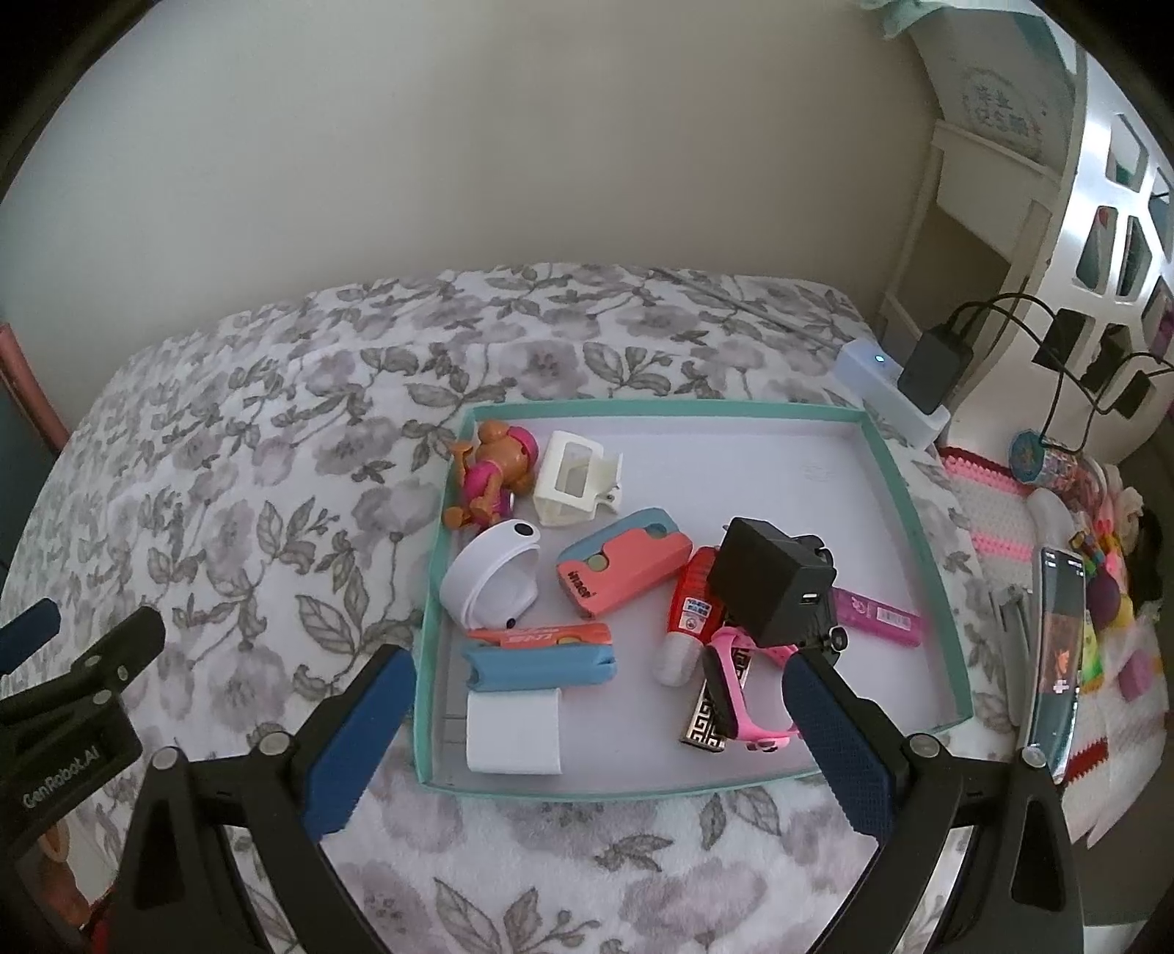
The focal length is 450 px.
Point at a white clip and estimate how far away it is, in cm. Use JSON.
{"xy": [577, 475], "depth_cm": 25.5}
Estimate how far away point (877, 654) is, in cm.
21.6
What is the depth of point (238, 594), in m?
0.238
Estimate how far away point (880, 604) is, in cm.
22.2
